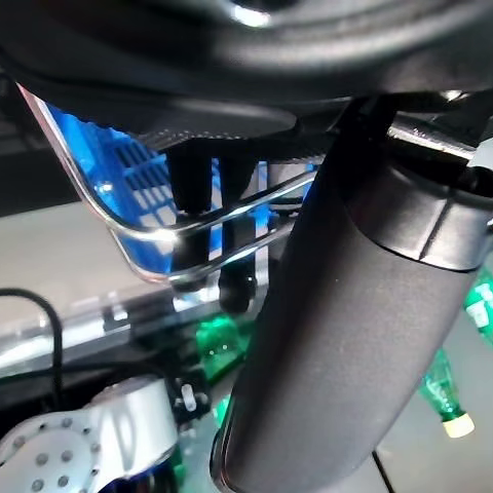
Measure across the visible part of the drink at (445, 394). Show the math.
Physical size ~ 3.5 cm
Opposite edges: (429, 401), (457, 390)
Size in the image = sqrt((457 - 429)**2 + (401 - 390)**2) = 30 px
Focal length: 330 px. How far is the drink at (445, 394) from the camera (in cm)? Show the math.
Distance = focal length * physical size / size in the image = 330 * 3.5 / 30 = 38.5 cm
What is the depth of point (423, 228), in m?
0.06
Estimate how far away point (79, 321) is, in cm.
32.8
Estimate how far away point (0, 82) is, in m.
0.47
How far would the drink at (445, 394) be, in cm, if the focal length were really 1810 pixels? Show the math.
Distance = focal length * physical size / size in the image = 1810 * 3.5 / 30 = 211.2 cm
